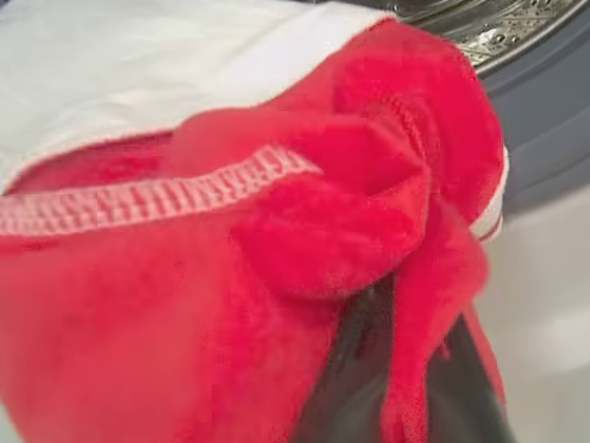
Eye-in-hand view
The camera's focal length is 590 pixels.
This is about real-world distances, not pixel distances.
The Euclidean distance from pixel (491, 306) to pixel (588, 354) measures 4.5 cm.
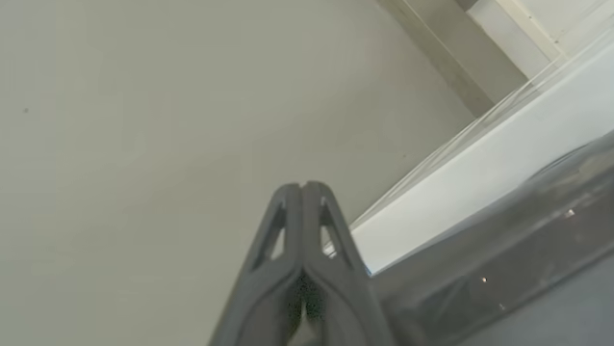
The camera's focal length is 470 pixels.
The Euclidean distance from pixel (244, 179) to pixel (138, 344) measures 30.3 cm.
